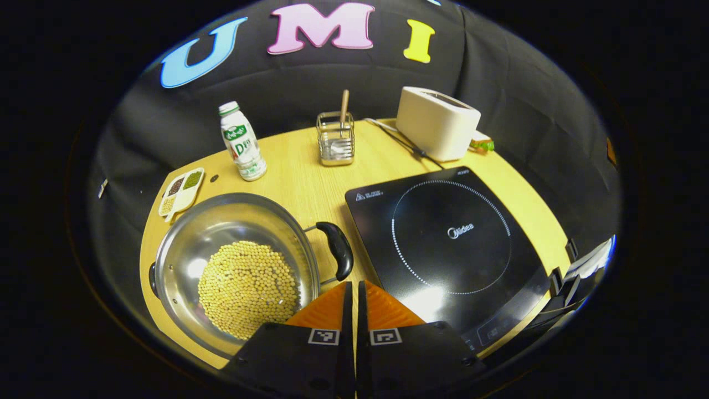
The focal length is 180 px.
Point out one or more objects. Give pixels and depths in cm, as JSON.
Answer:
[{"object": "bottle", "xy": [242, 141], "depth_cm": 27.4}, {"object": "induction cooktop", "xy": [448, 250], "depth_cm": 19.4}]

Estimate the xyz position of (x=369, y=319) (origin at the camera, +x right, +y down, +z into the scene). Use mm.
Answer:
(8, 74, 78)

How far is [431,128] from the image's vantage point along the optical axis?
1.132 ft

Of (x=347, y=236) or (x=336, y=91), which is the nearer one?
(x=347, y=236)

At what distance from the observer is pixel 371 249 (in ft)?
0.659

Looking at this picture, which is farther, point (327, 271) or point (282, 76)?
point (282, 76)

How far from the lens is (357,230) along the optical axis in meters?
0.222

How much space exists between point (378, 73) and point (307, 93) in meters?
0.273

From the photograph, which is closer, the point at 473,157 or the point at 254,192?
the point at 254,192

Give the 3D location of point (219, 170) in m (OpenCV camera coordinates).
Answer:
(-0.375, -0.101, 0.382)

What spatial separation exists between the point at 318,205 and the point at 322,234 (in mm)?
62

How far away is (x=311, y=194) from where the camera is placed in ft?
1.053

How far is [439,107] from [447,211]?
10.01 inches

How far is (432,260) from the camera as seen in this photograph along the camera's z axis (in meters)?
0.187

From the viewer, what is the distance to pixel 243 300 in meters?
0.180

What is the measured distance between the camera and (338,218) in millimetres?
285

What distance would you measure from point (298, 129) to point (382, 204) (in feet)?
1.683

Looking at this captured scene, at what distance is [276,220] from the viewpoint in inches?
8.76
